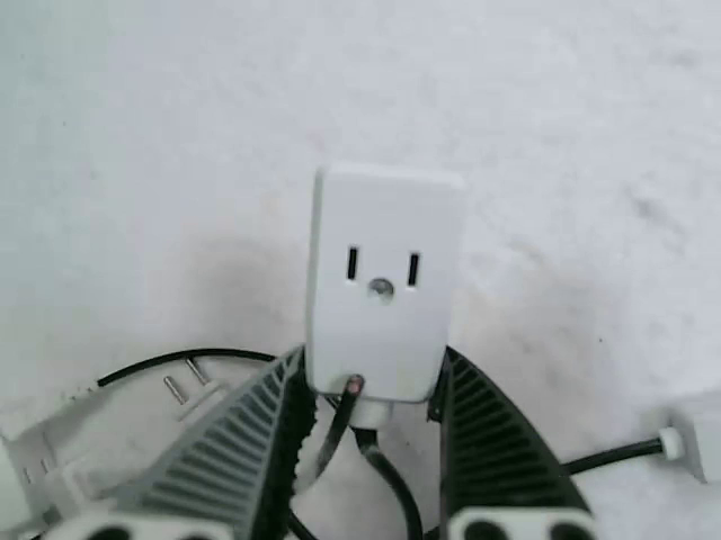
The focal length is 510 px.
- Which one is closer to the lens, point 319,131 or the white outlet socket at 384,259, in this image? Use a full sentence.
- Weighing point 319,131 against the white outlet socket at 384,259 for camera distance, the nearer is the white outlet socket at 384,259.
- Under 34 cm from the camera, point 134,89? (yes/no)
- yes
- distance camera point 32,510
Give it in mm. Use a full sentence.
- Point 32,510 lies at roughly 205 mm from the camera.
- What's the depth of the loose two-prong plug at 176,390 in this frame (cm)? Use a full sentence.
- The loose two-prong plug at 176,390 lies at roughly 22.0 cm from the camera.
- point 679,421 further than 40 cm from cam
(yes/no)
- no
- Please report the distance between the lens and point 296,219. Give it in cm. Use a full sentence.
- The camera sees point 296,219 at a depth of 21.3 cm.
